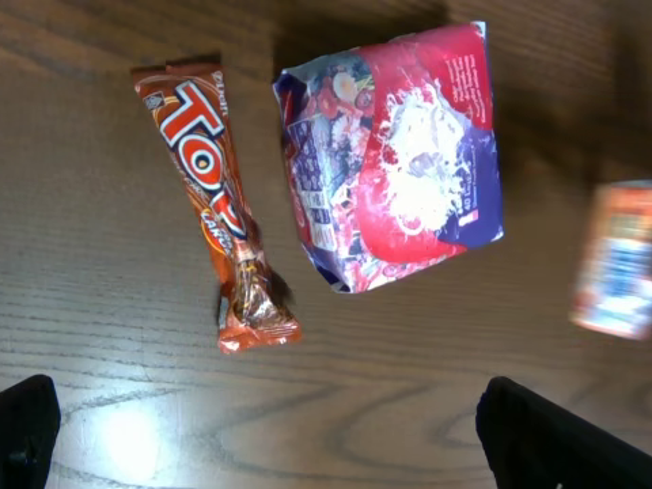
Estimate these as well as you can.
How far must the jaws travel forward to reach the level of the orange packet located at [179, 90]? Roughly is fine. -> 7 inches
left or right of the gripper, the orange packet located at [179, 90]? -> left
